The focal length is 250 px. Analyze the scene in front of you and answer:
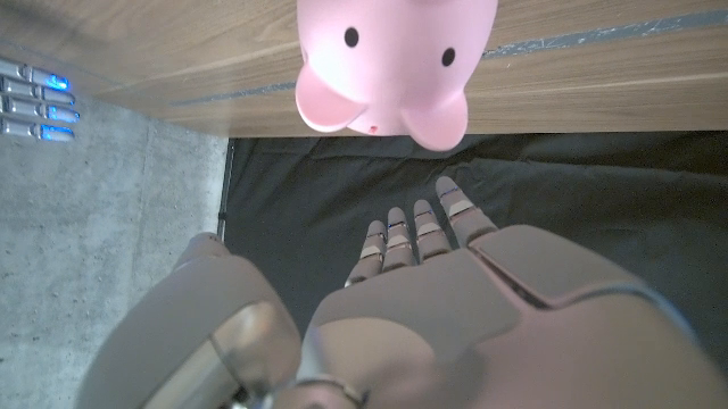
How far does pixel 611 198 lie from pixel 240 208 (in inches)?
35.80

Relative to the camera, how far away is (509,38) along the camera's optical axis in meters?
0.24

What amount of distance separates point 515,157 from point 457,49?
1.409ft

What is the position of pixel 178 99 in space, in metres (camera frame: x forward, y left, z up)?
(0.534, 0.381, 0.217)

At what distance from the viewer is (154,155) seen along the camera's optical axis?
2.680ft

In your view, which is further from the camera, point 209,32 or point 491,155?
point 491,155

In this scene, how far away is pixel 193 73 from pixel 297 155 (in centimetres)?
34.7

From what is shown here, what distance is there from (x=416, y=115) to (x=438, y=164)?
0.42 m

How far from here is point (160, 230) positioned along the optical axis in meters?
0.84

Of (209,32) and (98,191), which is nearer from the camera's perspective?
(209,32)

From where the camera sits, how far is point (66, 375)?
2.307ft

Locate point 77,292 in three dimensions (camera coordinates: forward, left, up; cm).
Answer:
(71.8, 79.5, -21.2)

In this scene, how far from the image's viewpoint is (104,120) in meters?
0.75

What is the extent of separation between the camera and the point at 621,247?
15.54 inches

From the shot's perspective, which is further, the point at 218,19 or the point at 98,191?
the point at 98,191

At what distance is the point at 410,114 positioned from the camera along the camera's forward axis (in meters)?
0.13

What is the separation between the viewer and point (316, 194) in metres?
0.69

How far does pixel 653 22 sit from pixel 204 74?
0.52 metres

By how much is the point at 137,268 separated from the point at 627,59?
1163 mm

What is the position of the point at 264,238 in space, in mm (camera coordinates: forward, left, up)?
(780, 290, -76)

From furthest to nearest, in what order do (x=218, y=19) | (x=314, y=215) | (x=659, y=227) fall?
(x=314, y=215) > (x=659, y=227) > (x=218, y=19)

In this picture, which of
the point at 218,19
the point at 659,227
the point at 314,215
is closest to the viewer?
the point at 218,19

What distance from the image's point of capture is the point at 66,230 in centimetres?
70.2
